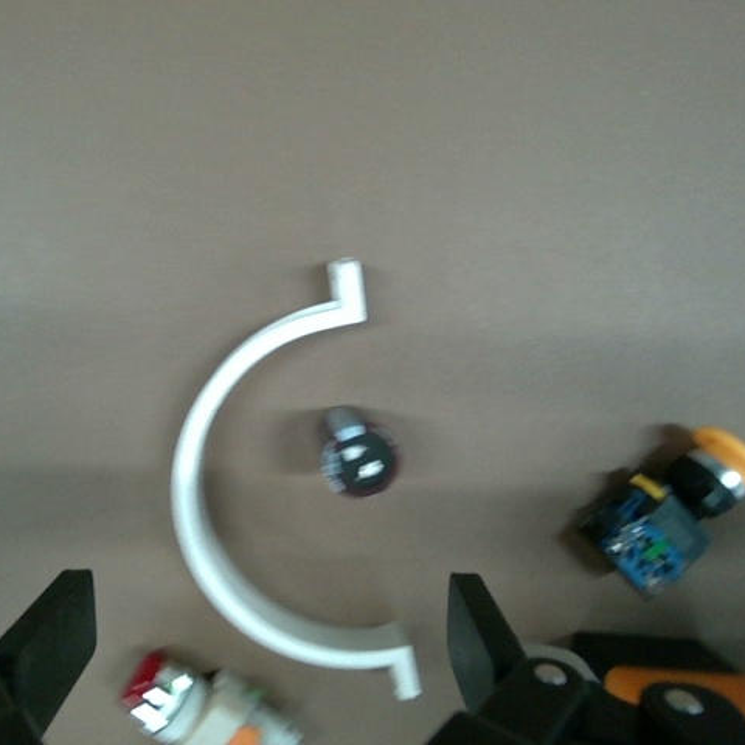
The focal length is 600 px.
<question>how far forward must the claw go to be level with the white curved bracket @ (312,643)
I need it in centimetres. Roughly is fine. Tell me briefly.</question>
<answer>About 10 cm along the axis.</answer>
<question>What's the sideways correction so the jaws line up with the white curved bracket @ (312,643), in centimetres? Roughly is fine. Answer in a sentence.</question>
<answer>It comes to 1 cm to the right.</answer>
